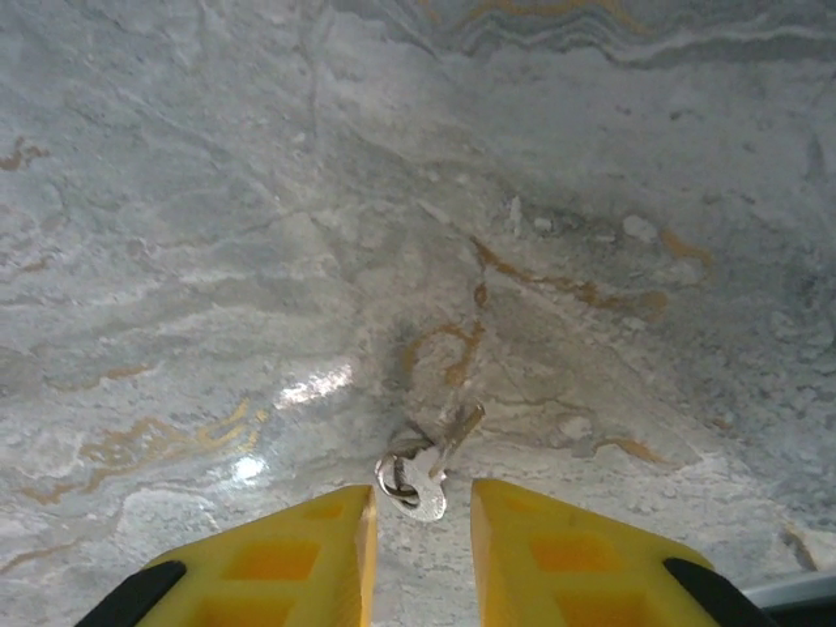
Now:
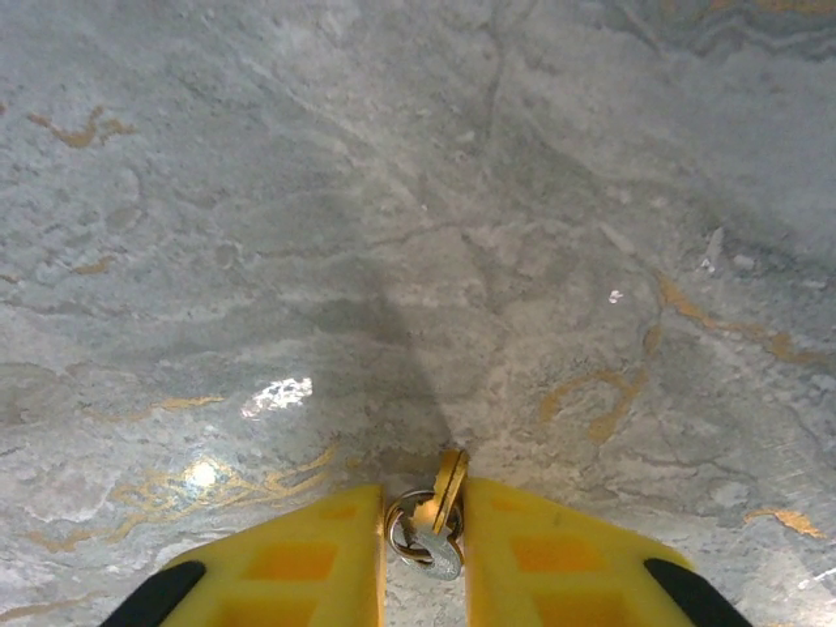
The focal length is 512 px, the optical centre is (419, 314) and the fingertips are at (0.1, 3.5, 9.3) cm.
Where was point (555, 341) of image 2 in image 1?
[402, 302]
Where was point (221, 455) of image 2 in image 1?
[159, 414]
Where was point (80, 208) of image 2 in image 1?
[20, 218]
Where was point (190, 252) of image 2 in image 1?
[107, 248]
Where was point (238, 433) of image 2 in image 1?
[169, 395]
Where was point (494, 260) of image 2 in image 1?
[340, 237]
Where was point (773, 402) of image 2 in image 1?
[595, 344]
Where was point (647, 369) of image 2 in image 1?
[482, 321]
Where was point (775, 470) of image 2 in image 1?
[610, 404]
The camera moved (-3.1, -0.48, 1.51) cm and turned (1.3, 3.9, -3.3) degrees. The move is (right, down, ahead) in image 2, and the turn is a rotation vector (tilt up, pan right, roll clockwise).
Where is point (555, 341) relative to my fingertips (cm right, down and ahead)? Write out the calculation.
In image 1: (402, 302)
Lens distortion: small
Corrected for the turn = (402, 302) rotated by (-1.3, -3.9, 3.3) degrees = (367, 312)
Parallax in x = 367 − 555 = -188 px
Pixels from centre = 367 − 419 = -52 px
Depth = (focal length × move right − pixels from centre × move ahead) / parallax = (512 × (-3.1) − (-52) × 1.51) / (-188) = (-1587.2 − (-78.52)) / (-188) = -1508.68 / (-188) = 8.0 cm
Right of the camera = (x − centre x) × depth / focal length = (555 − 419) × 8.0 / 512 = 2.1 cm
Down from the camera = (y − centre y) × depth / focal length = (341 − 314) × 8.0 / 512 = 0.4 cm
From the fingertips = (right, down, depth) − fingertips = (2.1, 0.4, 8.0) − (0.1, 3.5, 9.3) = (2.0, -3.1, -1.3) cm
Is that point where the fingertips would close? no
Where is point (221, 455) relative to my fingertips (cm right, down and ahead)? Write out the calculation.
In image 1: (159, 414)
Lens distortion: small
Corrected for the turn = (159, 414) rotated by (-1.3, -3.9, 3.3) degrees = (106, 413)
Parallax in x = 106 − 221 = -115 px
Pixels from centre = 106 − 419 = -313 px
Depth = (focal length × move right − pixels from centre × move ahead) / parallax = (512 × (-3.1) − (-313) × 1.51) / (-115) = (-1587.2 − (-472.63)) / (-115) = -1114.57 / (-115) = 9.7 cm
Right of the camera = (x − centre x) × depth / focal length = (221 − 419) × 9.7 / 512 = -3.8 cm
Down from the camera = (y − centre y) × depth / focal length = (455 − 314) × 9.7 / 512 = 2.7 cm
From the fingertips = (right, down, depth) − fingertips = (-3.8, 2.7, 9.7) − (0.1, 3.5, 9.3) = (-3.9, -0.8, 0.4) cm
Is that point where the fingertips would close? maybe
